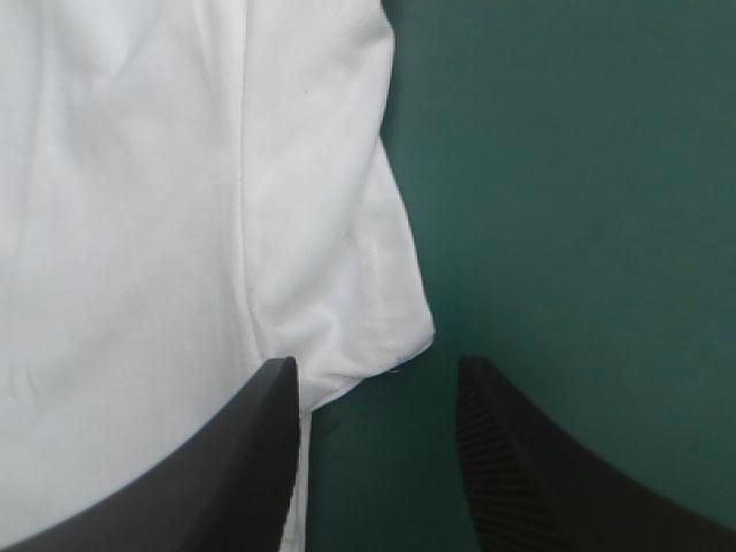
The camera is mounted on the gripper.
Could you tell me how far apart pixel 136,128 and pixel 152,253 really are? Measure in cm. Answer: 5.0 centimeters.
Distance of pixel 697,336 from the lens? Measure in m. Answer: 0.199 meters.
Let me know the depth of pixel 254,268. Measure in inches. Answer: 7.5 inches.
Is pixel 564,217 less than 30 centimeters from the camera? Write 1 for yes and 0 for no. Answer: 1
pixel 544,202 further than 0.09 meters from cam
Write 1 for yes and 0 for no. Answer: 1
